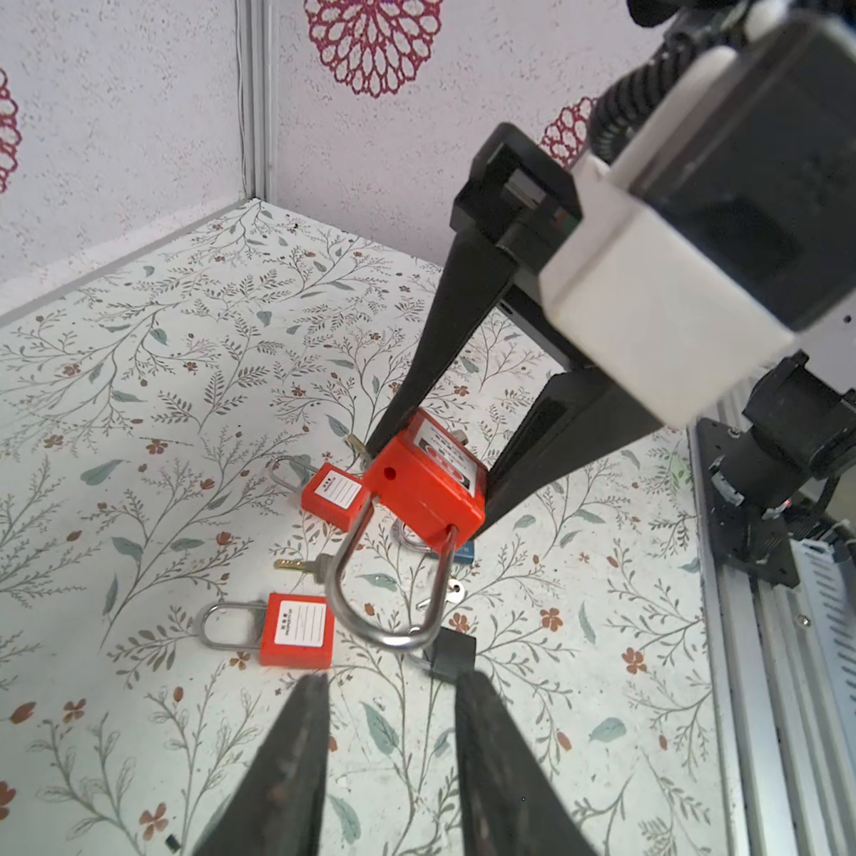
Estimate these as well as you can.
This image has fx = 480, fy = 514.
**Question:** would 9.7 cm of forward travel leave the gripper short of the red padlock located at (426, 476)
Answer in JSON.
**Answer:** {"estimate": false}

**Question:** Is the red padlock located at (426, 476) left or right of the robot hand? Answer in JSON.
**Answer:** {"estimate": "right"}

